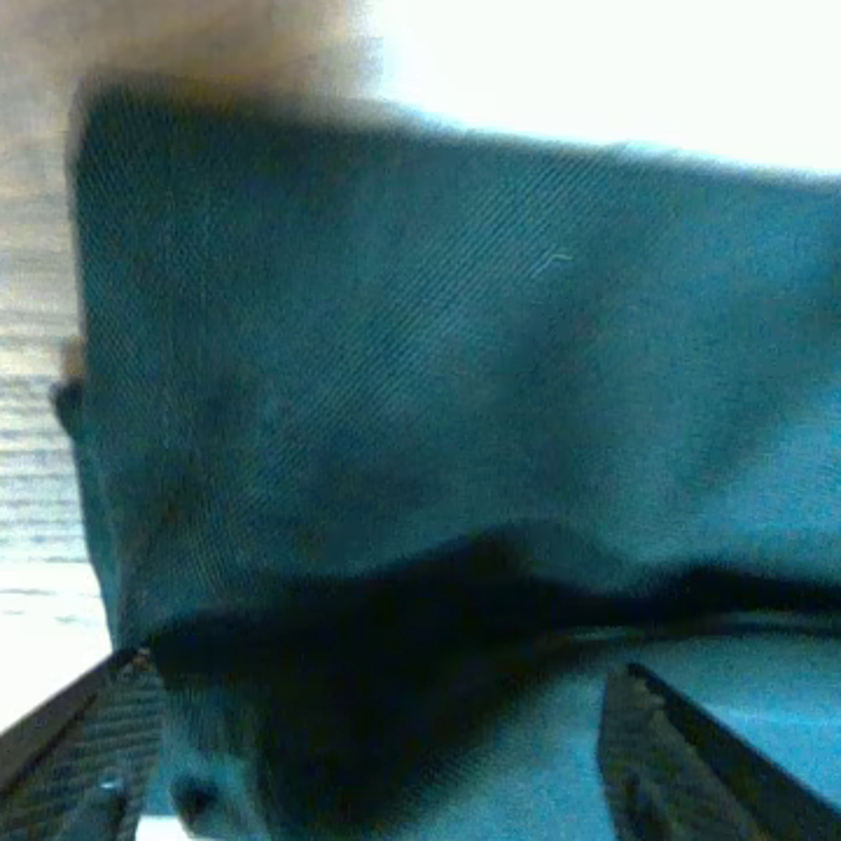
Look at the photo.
The vertical component of the garment near <519, 395>'s offset from the gripper axis, in the wrist image, is 20 mm up.
In the gripper's forward direction, the gap from the tips to the garment near <519, 395> measures 45 mm.
The side-to-side move that centers the gripper on the garment near <519, 395> is 23 mm right.
